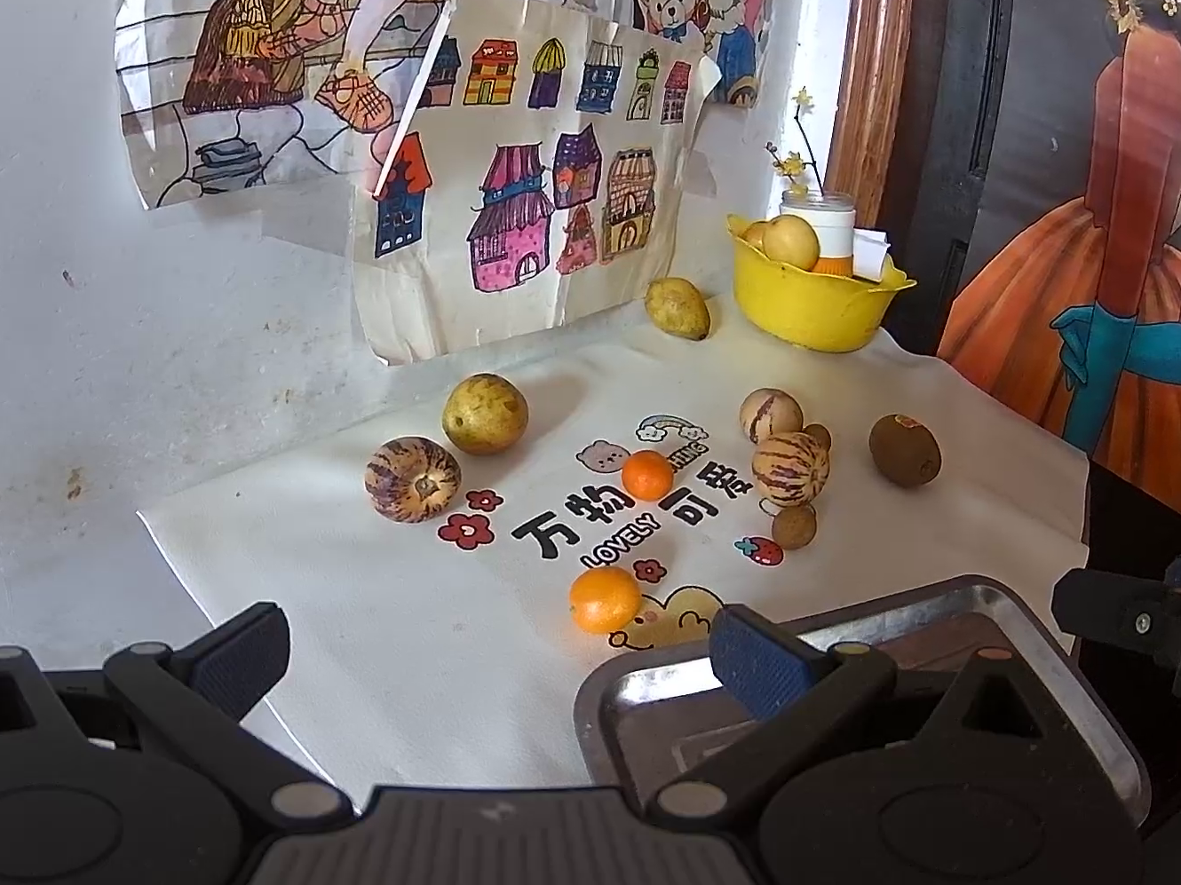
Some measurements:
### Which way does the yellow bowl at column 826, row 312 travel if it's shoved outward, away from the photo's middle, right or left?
right

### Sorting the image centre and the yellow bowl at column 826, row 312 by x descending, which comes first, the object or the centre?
the object

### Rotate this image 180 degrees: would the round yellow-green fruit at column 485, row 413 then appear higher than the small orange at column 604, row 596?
no

